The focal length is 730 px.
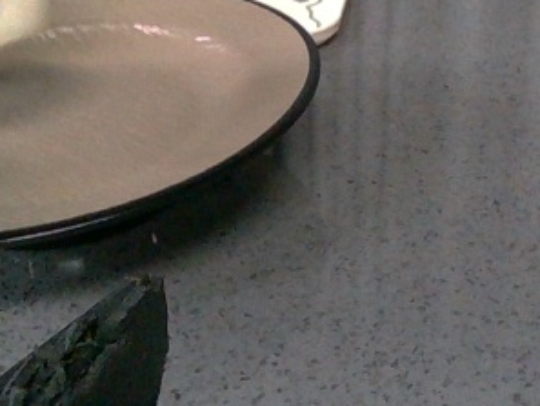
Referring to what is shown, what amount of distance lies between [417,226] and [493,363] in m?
0.076

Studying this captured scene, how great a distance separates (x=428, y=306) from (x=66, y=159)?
166 millimetres

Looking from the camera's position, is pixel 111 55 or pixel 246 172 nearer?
pixel 246 172

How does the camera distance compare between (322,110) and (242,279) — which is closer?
(242,279)

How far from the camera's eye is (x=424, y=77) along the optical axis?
1.335 ft

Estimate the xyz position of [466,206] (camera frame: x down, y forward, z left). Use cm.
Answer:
(0.2, 30.2, -8.4)

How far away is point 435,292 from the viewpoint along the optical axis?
262 millimetres

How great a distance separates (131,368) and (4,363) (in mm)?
178

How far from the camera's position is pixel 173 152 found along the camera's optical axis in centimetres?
31.4

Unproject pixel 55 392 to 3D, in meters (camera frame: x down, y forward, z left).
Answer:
(0.019, 0.080, 0.021)

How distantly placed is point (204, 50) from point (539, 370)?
22.8 cm

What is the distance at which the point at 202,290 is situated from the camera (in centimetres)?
27.3

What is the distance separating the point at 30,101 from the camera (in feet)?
1.189

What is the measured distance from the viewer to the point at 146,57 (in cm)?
38.3

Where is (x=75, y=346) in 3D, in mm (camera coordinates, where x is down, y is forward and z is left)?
(16, 87, 21)

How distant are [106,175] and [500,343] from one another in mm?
168

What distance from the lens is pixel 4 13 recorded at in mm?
323

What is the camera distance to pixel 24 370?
0.084 metres

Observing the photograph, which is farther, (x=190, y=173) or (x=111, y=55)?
(x=111, y=55)

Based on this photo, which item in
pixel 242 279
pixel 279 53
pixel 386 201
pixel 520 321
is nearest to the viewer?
pixel 520 321

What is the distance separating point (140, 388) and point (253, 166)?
0.802 feet

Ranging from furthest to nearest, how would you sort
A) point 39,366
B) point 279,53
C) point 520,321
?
point 279,53, point 520,321, point 39,366

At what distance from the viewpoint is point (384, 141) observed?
350 millimetres
